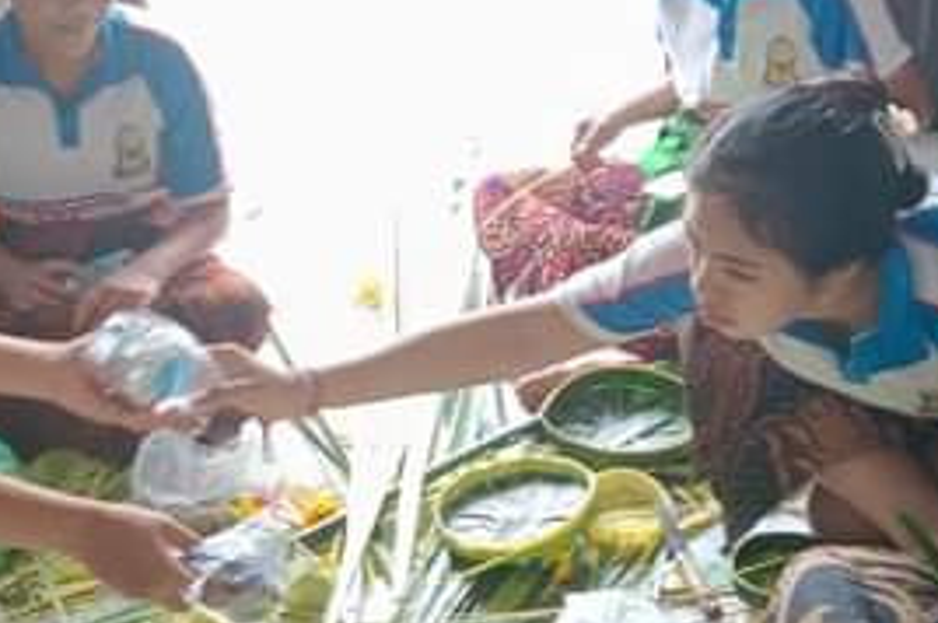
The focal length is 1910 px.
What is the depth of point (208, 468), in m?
2.80
